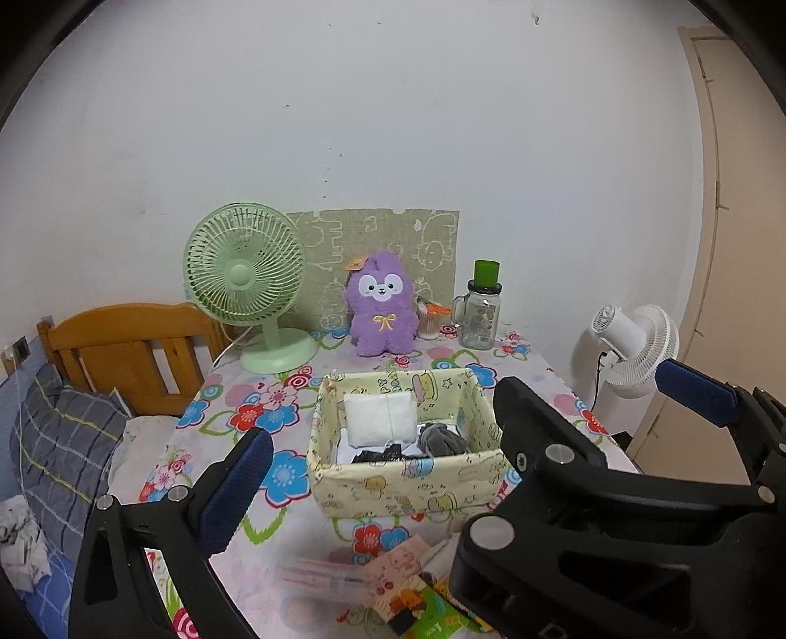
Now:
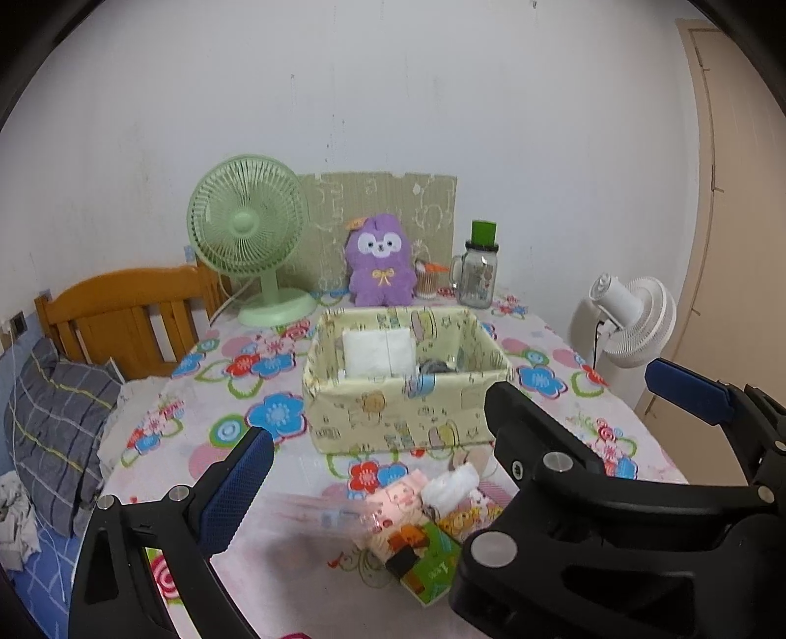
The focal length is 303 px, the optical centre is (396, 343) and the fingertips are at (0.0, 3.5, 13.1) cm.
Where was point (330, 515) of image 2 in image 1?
[337, 581]
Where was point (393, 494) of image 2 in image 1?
[395, 559]
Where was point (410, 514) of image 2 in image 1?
[410, 579]
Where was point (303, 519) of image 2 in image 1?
[313, 584]
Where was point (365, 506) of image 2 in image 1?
[368, 570]
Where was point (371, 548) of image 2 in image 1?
[374, 608]
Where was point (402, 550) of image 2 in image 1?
[401, 612]
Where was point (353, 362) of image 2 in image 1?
[355, 428]
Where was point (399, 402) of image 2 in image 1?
[399, 482]
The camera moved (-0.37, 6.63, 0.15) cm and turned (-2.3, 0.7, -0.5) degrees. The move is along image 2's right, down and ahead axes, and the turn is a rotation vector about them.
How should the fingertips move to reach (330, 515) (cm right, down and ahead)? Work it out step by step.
Same point in image 1: (337, 581)
Lens distortion: too large to triangulate
Depth ≈ 21.5 cm
Right of the camera ≈ -5.3 cm
Down from the camera ≈ 14.1 cm
From the fingertips = (right, down, depth) − fingertips = (-5.3, 14.1, 21.5) − (0.0, 3.5, 13.1) = (-5.3, 10.6, 8.4) cm
Between the fingers? no
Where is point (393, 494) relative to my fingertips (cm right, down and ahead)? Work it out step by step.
Same point in image 1: (395, 559)
Lens distortion: too large to triangulate
Depth ≈ 25.2 cm
Right of the camera ≈ -0.2 cm
Down from the camera ≈ 13.8 cm
From the fingertips = (right, down, depth) − fingertips = (-0.2, 13.8, 25.2) − (0.0, 3.5, 13.1) = (-0.2, 10.3, 12.1) cm
Between the fingers? no
